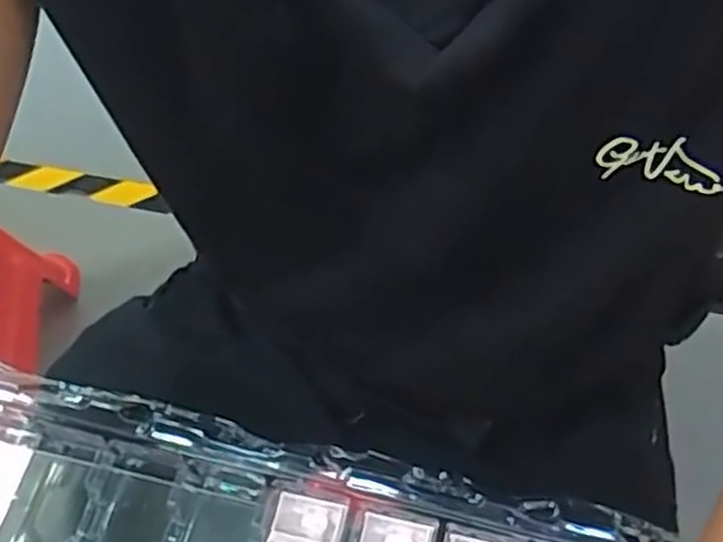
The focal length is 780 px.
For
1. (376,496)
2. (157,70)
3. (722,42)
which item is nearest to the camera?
(722,42)

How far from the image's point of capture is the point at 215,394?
1.751ft

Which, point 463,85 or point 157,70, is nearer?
point 463,85

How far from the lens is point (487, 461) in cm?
48.8

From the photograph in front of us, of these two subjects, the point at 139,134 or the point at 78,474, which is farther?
the point at 78,474

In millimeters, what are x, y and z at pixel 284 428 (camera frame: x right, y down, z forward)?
(-51, 105, 519)

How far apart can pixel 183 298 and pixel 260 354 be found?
0.07 meters

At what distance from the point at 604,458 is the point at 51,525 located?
330 millimetres

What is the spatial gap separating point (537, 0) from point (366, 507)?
0.827 feet

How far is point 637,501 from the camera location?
1.652 feet

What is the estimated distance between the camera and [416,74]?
0.24 metres

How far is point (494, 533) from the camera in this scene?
1.163 feet

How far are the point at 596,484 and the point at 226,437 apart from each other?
24.6 cm

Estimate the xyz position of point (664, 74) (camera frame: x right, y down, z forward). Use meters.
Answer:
(0.088, -0.057, 0.223)

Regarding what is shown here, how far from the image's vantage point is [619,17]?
208mm

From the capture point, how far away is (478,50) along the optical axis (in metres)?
0.23

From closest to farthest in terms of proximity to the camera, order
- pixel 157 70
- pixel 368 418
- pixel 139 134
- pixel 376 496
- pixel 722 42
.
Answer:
pixel 722 42 < pixel 157 70 < pixel 139 134 < pixel 376 496 < pixel 368 418

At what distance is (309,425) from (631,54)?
35.7 centimetres

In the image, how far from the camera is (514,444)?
0.48m

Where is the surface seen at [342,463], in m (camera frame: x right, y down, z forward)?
(-0.009, 0.097, 0.391)

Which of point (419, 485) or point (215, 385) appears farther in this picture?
point (215, 385)

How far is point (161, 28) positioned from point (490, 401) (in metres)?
0.29

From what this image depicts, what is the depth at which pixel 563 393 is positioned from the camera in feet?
1.47
